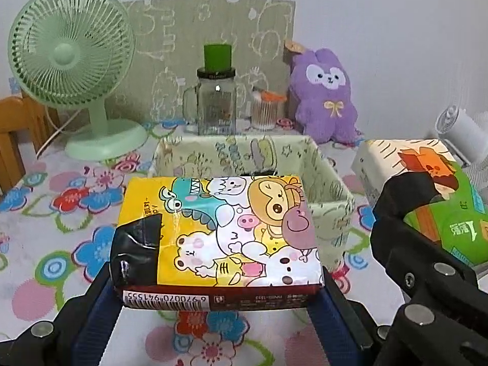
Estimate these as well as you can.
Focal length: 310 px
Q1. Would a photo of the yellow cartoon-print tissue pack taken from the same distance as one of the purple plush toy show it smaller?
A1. yes

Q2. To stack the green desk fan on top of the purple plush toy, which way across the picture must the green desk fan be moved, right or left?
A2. right

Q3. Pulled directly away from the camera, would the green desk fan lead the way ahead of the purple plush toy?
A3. no

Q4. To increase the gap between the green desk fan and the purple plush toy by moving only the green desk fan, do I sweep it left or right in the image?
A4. left

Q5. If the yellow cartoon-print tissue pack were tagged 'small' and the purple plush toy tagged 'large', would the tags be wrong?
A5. no

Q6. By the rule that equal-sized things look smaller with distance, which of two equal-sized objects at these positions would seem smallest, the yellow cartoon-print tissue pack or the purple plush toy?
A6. the purple plush toy

